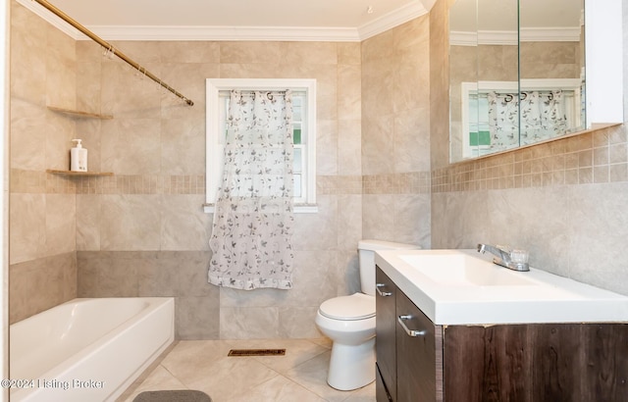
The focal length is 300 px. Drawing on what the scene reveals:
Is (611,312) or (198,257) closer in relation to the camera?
(611,312)

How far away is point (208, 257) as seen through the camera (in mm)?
2539

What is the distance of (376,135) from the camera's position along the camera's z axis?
8.02 ft

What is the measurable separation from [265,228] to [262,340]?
943mm

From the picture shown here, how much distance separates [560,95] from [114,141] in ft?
9.57

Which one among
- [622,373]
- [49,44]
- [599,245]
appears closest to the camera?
[622,373]

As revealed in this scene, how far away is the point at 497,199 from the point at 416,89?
46.6 inches

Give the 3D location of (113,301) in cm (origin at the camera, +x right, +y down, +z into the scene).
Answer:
(-156, 78, 234)

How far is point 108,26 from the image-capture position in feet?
8.12

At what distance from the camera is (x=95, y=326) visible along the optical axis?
2.27m

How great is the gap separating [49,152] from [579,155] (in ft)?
10.1

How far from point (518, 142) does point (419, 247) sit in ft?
3.83

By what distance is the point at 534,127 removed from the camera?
3.60 feet

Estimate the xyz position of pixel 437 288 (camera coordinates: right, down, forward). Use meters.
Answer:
(0.34, 0.24, 0.83)

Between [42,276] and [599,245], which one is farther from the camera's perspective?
[42,276]

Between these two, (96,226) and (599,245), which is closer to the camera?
(599,245)

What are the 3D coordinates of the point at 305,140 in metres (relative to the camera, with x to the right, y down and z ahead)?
(-0.07, -0.53, 2.63)

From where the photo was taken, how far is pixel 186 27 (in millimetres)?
2482

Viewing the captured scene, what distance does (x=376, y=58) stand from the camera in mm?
2447

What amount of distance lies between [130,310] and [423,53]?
294 cm

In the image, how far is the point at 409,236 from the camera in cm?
229

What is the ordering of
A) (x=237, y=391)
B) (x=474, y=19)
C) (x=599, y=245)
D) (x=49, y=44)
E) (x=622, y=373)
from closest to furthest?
(x=622, y=373), (x=599, y=245), (x=474, y=19), (x=237, y=391), (x=49, y=44)

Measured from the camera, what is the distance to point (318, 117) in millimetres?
2551
